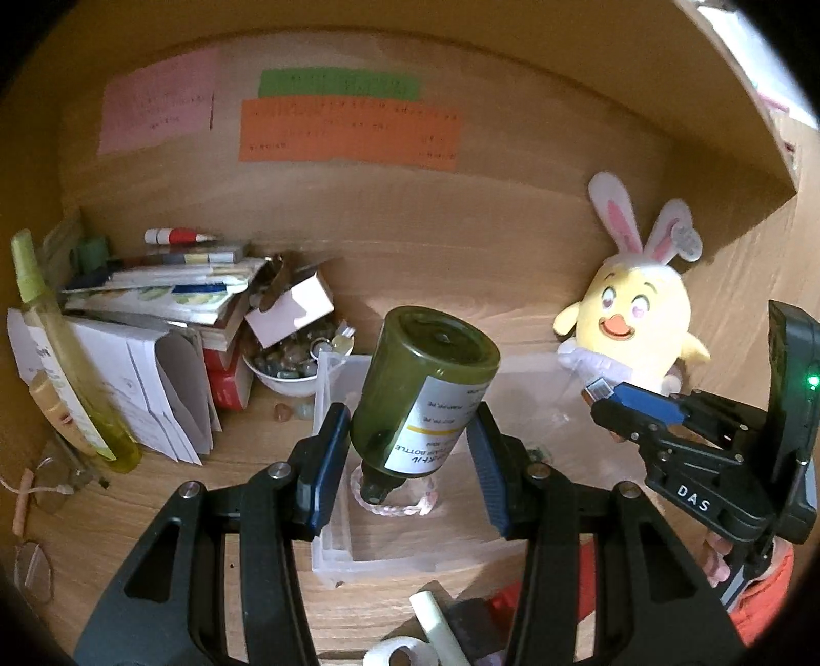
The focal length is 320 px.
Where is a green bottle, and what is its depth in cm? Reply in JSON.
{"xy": [434, 366], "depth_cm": 8.4}
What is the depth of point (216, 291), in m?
0.186
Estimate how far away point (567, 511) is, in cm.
5.7
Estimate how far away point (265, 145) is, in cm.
22.4
